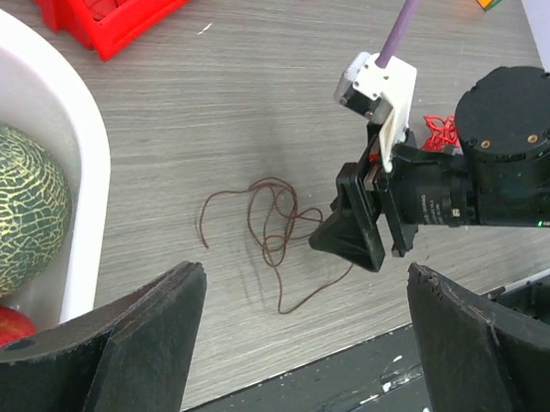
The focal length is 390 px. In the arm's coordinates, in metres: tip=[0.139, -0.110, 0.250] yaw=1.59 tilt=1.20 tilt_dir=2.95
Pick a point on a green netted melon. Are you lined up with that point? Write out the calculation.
Green netted melon: pixel (32, 196)
Spot straight below the gripper: (185, 308)
Error right in the image ≈ -0.111 m
Error up in the image ≈ 0.055 m
Image right, in the arm's axes = (cos(yaw), sin(yaw)) = (cos(1.59), sin(1.59)) = (-0.019, 1.000)
Image up, in the arm's axes = (-sin(yaw), cos(yaw)) = (-1.000, -0.019)
Move = error right · image right + error up · image up = -0.111 · (-0.019, 1.000) + 0.055 · (-1.000, -0.019) = (-0.053, -0.112) m
Target = tip + move = (0.139, -0.110) + (-0.053, -0.112) = (0.086, -0.222) m
Distance to move = √((-0.053)² + (-0.112)²) = 0.124 m
Lined up (within 0.02 m)? 0.124 ≥ 0.02, so no
